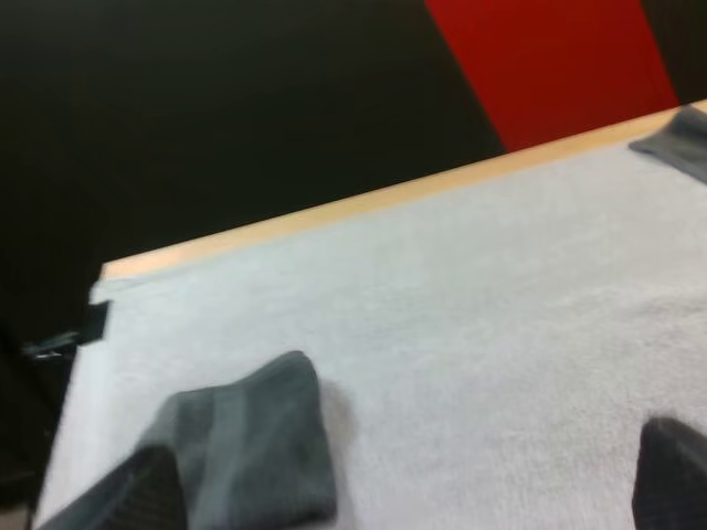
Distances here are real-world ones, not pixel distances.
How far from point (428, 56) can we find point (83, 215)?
61.5cm

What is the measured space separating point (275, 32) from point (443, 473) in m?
0.695

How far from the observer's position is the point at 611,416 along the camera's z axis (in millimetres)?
480

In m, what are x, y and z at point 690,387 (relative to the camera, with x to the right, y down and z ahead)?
(0.233, 0.079, 0.490)

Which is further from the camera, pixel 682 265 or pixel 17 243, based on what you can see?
pixel 17 243

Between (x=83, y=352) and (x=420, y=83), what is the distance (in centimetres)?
60.6

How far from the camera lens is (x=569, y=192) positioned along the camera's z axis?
768mm

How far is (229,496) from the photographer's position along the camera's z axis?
1.440ft

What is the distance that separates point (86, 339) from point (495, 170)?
511 millimetres

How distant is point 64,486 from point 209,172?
2.112ft

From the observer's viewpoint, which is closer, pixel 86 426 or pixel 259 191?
pixel 86 426

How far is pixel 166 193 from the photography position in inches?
43.41

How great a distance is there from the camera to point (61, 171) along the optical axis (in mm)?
1077

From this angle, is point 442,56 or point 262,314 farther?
point 442,56

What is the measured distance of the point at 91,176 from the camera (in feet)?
3.553

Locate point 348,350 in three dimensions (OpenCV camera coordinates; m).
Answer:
(-0.018, 0.065, 0.599)

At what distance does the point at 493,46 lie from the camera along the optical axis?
989mm

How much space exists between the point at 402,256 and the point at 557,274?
6.44 inches

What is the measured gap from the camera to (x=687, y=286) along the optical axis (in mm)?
588

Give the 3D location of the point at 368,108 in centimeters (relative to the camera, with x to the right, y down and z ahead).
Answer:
(0.0, -25.4, 101.3)

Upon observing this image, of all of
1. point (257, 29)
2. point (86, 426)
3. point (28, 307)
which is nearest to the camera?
point (86, 426)

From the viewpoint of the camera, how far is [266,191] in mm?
1093

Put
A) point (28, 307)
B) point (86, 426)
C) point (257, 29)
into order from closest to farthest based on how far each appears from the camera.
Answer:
1. point (86, 426)
2. point (257, 29)
3. point (28, 307)
